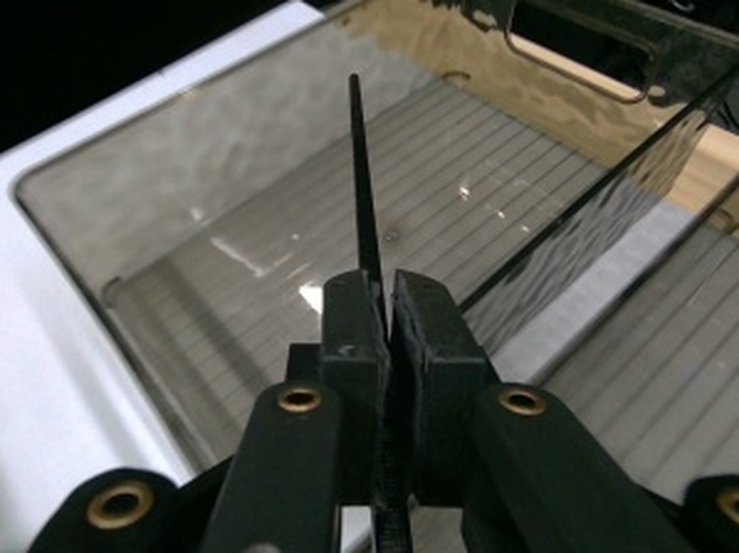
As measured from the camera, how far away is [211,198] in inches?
10.66

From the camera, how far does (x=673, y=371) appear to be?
22.6 cm

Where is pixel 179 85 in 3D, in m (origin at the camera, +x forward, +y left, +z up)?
(0.357, 0.130, 0.131)

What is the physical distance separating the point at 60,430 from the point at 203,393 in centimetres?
6.3

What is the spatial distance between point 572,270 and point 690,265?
6.3 cm

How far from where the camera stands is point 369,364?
75mm

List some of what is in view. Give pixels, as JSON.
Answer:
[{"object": "thin black chopstick", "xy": [364, 188]}]

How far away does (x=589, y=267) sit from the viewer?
0.840 feet

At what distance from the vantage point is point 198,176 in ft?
0.85

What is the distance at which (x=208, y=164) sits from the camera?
258 mm

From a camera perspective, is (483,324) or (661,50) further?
(661,50)

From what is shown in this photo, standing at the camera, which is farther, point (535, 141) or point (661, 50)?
point (535, 141)

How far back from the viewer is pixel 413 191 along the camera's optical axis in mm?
288

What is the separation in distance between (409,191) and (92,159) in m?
0.15

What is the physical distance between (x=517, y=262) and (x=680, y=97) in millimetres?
153

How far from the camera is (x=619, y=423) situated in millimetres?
214

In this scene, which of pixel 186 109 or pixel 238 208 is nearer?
pixel 186 109

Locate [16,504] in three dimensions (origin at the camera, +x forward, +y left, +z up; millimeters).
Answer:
(202, 141, -91)
